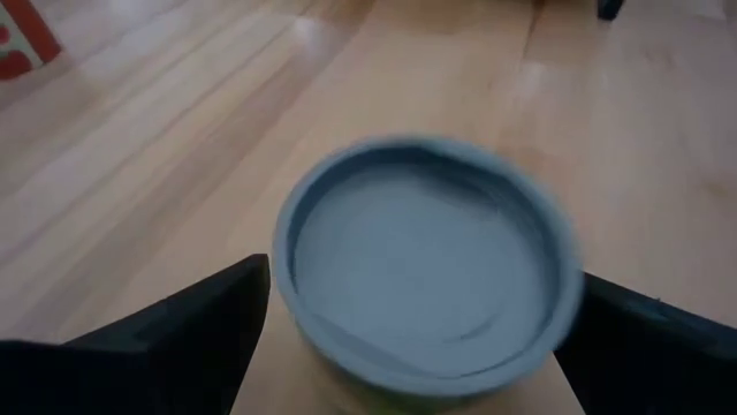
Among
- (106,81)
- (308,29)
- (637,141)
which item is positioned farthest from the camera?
(308,29)

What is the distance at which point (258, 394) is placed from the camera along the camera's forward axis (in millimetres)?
114

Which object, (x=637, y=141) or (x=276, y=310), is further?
(x=637, y=141)

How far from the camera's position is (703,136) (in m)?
0.195

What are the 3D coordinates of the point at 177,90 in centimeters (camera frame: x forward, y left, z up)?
(21.2, 11.1, 7.0)

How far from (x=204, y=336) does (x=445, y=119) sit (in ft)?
0.543

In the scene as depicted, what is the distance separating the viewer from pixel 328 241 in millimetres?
87

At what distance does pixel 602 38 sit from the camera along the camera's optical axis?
0.261 meters

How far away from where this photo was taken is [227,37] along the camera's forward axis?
251 mm

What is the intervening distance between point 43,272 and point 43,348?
133 millimetres

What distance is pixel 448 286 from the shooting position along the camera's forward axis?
0.081m

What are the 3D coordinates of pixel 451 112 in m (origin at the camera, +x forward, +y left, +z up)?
(0.204, -0.044, 0.054)

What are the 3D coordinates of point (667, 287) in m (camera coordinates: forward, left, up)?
(0.140, -0.112, -0.029)

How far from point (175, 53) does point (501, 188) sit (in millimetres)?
236

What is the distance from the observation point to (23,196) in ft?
0.529

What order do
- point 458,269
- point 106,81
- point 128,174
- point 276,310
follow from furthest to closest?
point 106,81, point 128,174, point 276,310, point 458,269

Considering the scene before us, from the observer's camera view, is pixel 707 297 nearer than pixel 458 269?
No

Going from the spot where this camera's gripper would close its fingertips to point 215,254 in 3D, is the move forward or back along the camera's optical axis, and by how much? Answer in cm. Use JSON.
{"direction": "forward", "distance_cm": 3.6}

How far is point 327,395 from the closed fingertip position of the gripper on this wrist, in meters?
0.045

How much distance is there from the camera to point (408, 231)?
89 millimetres

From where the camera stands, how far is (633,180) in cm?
17.4

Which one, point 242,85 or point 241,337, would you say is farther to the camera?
point 242,85

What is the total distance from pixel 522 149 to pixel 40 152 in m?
0.236

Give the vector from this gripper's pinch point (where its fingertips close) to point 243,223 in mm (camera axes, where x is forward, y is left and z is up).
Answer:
(45, 63, 14)

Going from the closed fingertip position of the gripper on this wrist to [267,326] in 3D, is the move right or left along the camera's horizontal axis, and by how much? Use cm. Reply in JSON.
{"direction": "left", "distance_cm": 4.6}

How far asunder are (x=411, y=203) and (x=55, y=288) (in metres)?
0.135

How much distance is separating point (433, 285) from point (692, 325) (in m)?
0.047
